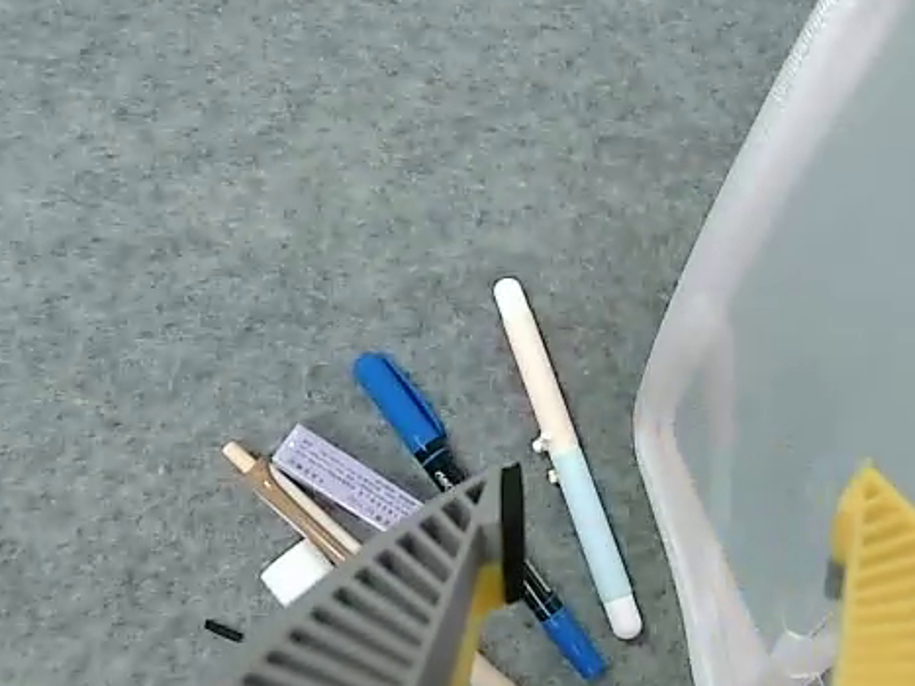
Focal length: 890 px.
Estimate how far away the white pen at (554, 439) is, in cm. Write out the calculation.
True size ≈ 14.2 cm
Endpoints: (497, 281), (627, 638)
Apparent size = √((627 − 497)² + (638 − 281)²) = 380 px
Depth = focal length × true size ÷ apparent size = 890 × 14.2 ÷ 380 = 33.3 cm
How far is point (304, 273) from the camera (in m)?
0.336
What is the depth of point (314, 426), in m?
0.319
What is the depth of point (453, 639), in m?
0.102
